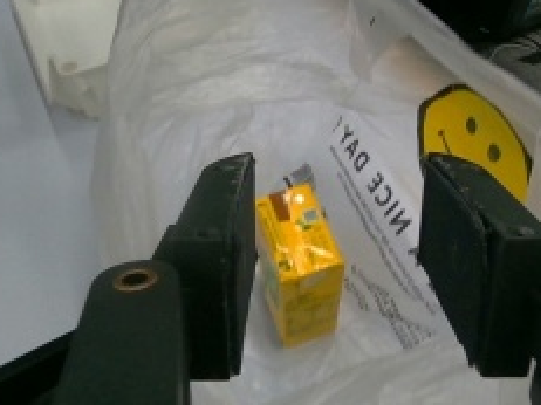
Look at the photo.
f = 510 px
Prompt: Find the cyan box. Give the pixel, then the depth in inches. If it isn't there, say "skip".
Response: skip

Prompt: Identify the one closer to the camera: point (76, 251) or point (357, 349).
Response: point (357, 349)

